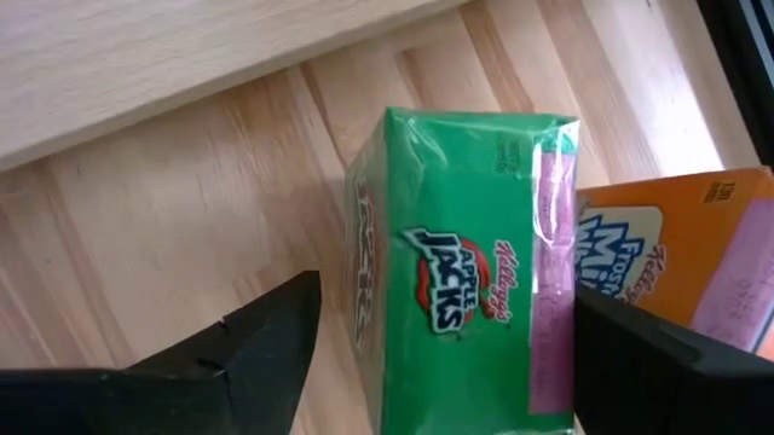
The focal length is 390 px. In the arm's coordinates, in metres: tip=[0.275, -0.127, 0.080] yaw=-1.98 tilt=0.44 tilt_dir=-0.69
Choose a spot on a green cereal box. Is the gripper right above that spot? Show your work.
Green cereal box: pixel (466, 301)
Spot straight below the gripper: (432, 286)
Gap right in the picture: about 0.000 m
Gap up in the picture: about 0.001 m
Picture right, in the arm's axes = (cos(yaw), sin(yaw)) = (cos(-1.98), sin(-1.98)) = (-0.398, -0.917)
Picture up, in the arm's axes = (-sin(yaw), cos(yaw)) = (0.917, -0.398)
Move = gap right * picture right + gap up * picture up = 0.000 * (-0.398, -0.917) + 0.001 * (0.917, -0.398) = (0.001, 0.000) m
Target = tip + move = (0.275, -0.127) + (0.001, 0.000) = (0.276, -0.127) m
Length of the move = sqrt(0.001^2 + 0.000^2) = 0.001 m
Lined up (within 0.02 m)? 0.001 < 0.02, so yes
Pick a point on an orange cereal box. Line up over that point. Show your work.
Orange cereal box: pixel (677, 266)
Spot straight below the gripper: (432, 286)
Gap right in the picture: about 0.059 m
Gap up in the picture: about 0.007 m
Picture right, in the arm's axes = (cos(yaw), sin(yaw)) = (cos(-1.98), sin(-1.98)) = (-0.398, -0.917)
Picture up, in the arm's axes = (-sin(yaw), cos(yaw)) = (0.917, -0.398)
Move = gap right * picture right + gap up * picture up = 0.059 * (-0.398, -0.917) + 0.007 * (0.917, -0.398) = (-0.017, -0.057) m
Target = tip + move = (0.275, -0.127) + (-0.017, -0.057) = (0.258, -0.184) m
Length of the move = sqrt((-0.017)^2 + (-0.057)^2) = 0.059 m
Lined up before the move (within 0.02 m)? 0.059 >= 0.02, so no
